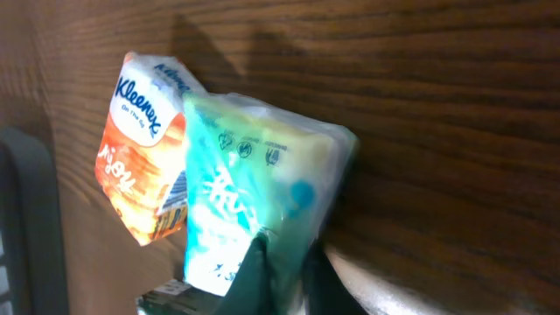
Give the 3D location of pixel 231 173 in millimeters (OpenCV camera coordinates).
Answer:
(-13, 5, 82)

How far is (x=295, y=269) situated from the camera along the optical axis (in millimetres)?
78

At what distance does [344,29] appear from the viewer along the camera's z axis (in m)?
0.089

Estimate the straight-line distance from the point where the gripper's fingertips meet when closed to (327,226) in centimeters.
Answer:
2.2

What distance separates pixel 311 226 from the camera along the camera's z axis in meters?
0.076

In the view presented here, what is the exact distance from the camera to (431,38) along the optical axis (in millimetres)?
75

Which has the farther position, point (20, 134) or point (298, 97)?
point (20, 134)

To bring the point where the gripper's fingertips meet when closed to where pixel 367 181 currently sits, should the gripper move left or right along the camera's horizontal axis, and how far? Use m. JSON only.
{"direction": "right", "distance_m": 0.029}

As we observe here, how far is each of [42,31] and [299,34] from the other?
10.72 inches

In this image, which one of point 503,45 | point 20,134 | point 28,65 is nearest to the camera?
point 503,45

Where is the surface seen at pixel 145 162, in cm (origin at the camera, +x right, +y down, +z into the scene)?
(-5.3, 0.3, 11.3)

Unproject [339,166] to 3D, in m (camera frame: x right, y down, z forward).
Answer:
(0.016, 0.003, 0.076)

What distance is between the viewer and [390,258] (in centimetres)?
9.0

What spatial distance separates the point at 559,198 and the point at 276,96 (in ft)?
0.277

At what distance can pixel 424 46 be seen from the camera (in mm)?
77

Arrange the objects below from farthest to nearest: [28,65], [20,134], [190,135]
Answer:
[20,134] → [28,65] → [190,135]

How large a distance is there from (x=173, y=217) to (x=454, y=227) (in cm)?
11.2

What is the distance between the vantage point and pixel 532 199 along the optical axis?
0.067 m

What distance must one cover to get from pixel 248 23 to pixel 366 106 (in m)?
0.059

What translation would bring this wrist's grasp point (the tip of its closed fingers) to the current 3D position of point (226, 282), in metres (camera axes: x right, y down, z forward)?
(-0.018, 0.009, 0.003)

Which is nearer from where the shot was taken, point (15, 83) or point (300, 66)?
point (300, 66)

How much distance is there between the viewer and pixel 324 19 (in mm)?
93

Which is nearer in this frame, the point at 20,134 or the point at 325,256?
the point at 325,256

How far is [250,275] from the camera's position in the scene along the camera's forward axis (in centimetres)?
6.7

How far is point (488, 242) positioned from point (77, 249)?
1.057 feet

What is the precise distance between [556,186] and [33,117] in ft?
1.316

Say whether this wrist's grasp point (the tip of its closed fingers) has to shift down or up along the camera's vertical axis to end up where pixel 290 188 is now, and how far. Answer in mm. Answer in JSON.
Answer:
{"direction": "up", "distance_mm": 27}
